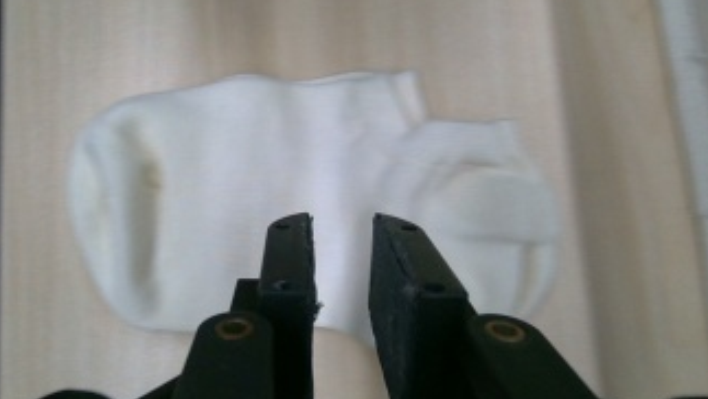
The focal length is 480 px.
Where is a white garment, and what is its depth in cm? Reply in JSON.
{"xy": [224, 156], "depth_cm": 17.2}
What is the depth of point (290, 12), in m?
0.178
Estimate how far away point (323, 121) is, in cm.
17.2
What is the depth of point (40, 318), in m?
0.168
